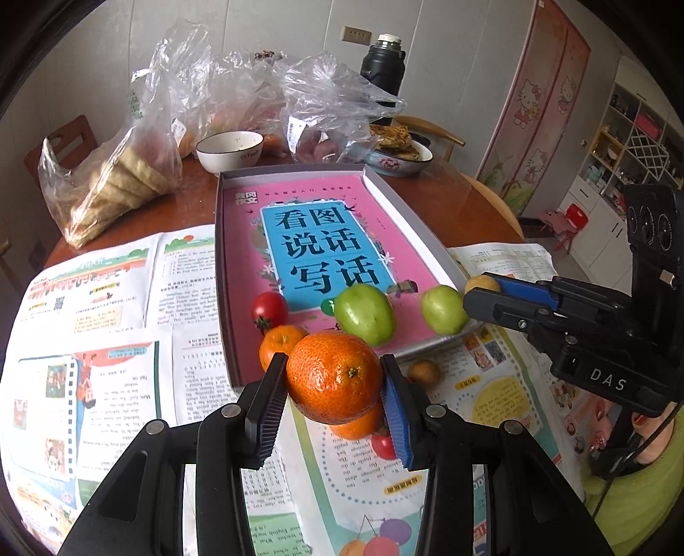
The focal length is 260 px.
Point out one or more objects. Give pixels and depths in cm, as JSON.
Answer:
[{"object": "red tomato", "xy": [383, 445], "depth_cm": 15.3}, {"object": "cherry tomato", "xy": [269, 308], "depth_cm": 19.7}]

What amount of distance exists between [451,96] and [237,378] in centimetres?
151.0

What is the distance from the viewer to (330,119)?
0.356m

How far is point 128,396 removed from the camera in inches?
6.13

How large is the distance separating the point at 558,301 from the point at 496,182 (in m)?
1.954

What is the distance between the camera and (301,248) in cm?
27.7

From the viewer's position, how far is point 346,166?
14.96 inches

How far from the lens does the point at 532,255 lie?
38.9 cm

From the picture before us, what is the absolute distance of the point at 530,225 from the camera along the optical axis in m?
2.129

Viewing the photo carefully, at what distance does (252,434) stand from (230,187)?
13.87 inches

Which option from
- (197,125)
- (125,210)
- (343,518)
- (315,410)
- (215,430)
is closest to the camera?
(215,430)

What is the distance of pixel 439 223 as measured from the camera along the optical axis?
0.384 m

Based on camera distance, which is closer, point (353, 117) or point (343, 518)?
point (343, 518)

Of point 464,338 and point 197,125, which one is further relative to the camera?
point 197,125

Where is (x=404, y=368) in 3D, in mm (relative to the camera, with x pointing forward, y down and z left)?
(208, 63, -56)

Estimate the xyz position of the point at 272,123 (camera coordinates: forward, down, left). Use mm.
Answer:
(418, -321, 121)

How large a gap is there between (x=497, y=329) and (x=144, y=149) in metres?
0.530

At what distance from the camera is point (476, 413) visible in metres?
0.194
